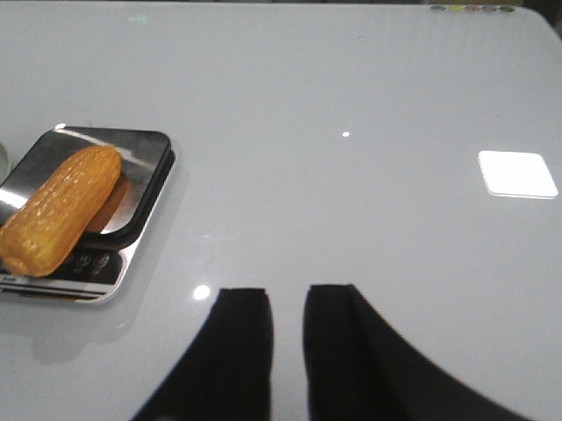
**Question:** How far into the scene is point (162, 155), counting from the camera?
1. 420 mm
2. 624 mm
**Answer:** 1

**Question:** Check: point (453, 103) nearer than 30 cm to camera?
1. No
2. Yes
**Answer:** 1

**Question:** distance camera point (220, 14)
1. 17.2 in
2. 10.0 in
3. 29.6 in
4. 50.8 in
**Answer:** 3

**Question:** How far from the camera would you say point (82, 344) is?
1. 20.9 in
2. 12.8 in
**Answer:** 2

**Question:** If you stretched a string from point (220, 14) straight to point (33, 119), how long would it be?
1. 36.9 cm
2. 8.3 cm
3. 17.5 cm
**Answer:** 1

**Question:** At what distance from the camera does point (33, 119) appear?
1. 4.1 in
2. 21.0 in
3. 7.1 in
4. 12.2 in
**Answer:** 2

